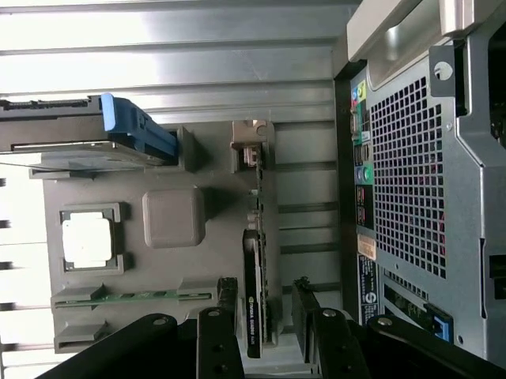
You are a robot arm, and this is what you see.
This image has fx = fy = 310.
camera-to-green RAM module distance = 27 cm
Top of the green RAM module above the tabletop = 3 cm
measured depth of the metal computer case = 16 cm
